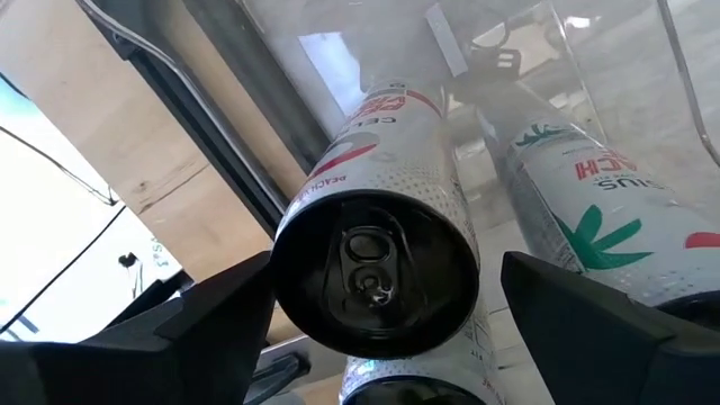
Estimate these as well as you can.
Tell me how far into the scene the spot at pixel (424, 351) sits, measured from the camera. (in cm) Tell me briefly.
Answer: The camera is 9.4 centimeters from the spot at pixel (424, 351).
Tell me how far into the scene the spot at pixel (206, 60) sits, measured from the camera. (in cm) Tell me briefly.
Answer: The camera is 23.3 centimeters from the spot at pixel (206, 60).
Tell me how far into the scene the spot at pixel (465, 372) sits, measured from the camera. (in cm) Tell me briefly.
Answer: The camera is 11.1 centimeters from the spot at pixel (465, 372).
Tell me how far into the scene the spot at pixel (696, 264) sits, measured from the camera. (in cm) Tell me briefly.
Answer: The camera is 8.2 centimeters from the spot at pixel (696, 264).
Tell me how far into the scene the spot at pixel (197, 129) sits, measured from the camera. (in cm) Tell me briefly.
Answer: The camera is 25.0 centimeters from the spot at pixel (197, 129).
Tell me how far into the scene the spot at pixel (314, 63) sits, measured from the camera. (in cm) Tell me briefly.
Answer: The camera is 23.2 centimeters from the spot at pixel (314, 63).
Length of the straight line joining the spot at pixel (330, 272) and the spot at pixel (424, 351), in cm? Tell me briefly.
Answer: Looks like 3.2 centimeters.
